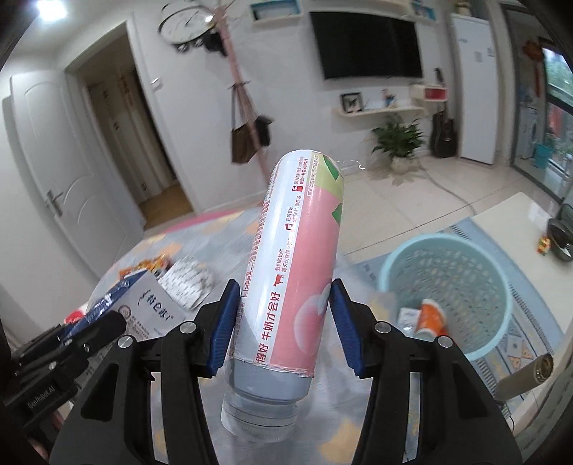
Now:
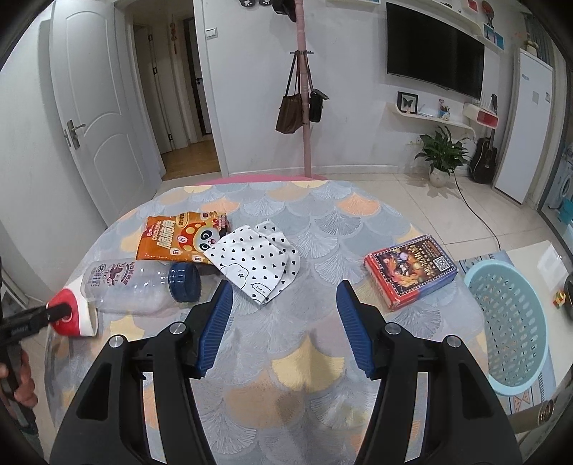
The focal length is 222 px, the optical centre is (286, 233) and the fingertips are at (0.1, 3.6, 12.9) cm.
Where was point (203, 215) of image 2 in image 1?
[153, 260]
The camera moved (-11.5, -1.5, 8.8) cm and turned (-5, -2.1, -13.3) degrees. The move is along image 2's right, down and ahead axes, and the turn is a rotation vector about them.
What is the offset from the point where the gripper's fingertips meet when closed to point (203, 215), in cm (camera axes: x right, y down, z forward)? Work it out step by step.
Match in image 1: (153, 260)
Lens distortion: too large to triangulate
Depth by eye ≈ 25.6 cm
Right of the camera ≈ -10.2 cm
Down from the camera ≈ -2.2 cm
Offset = (right, down, depth) - fingertips = (-10.2, -2.2, 25.6) - (0.1, 3.6, 12.9) = (-10.3, -5.8, 12.7) cm
Would closing now pinch that exact spot? no
